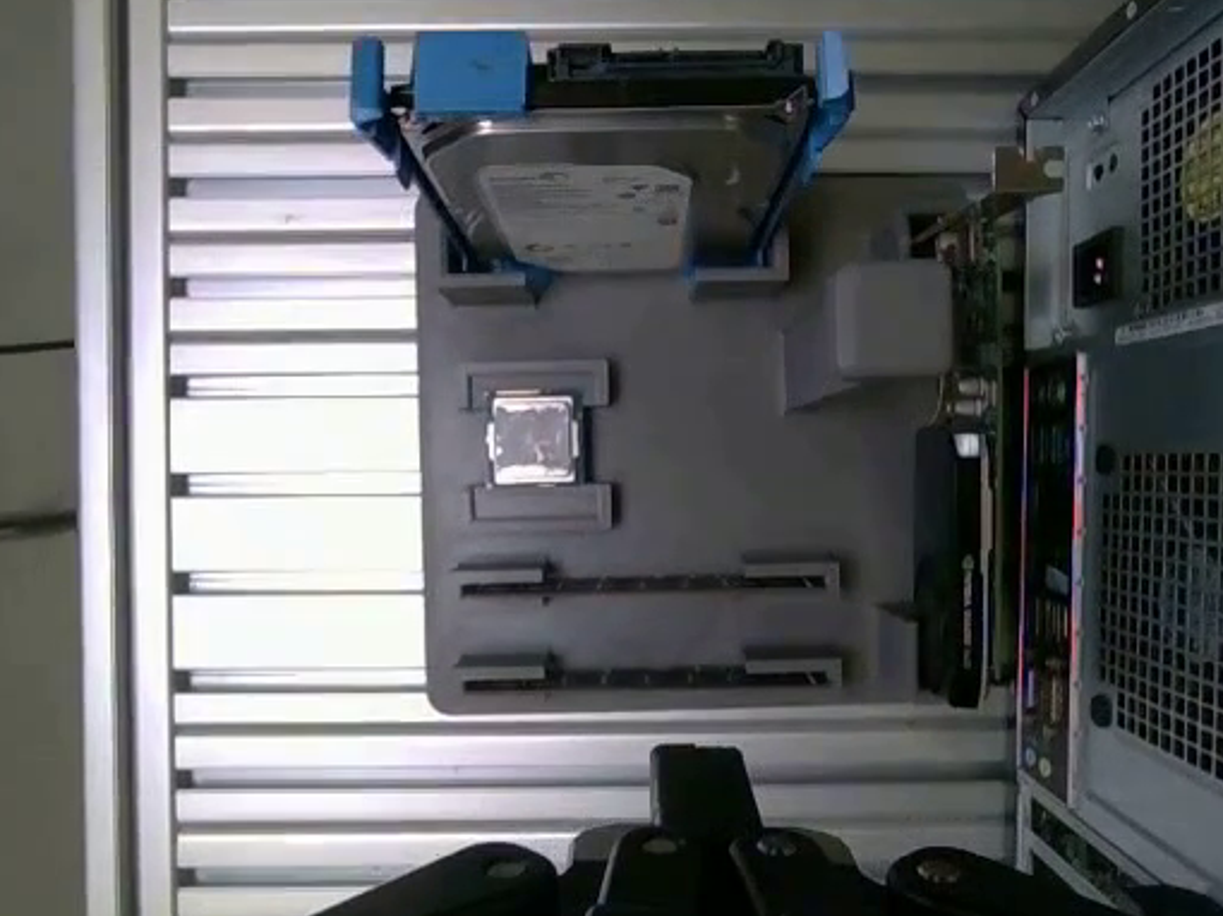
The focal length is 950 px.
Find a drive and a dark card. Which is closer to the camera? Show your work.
Drive: at (595, 183), depth ≈ 26.3 cm
Dark card: at (958, 593), depth ≈ 30.1 cm
Comparison: 26.3 < 30.1
Answer: drive
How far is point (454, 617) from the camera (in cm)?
36.7
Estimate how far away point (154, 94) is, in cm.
37.3
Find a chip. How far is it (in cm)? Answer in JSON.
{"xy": [533, 437], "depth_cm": 35.7}
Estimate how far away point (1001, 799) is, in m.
0.38
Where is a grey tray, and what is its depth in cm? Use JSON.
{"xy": [679, 497], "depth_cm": 36.8}
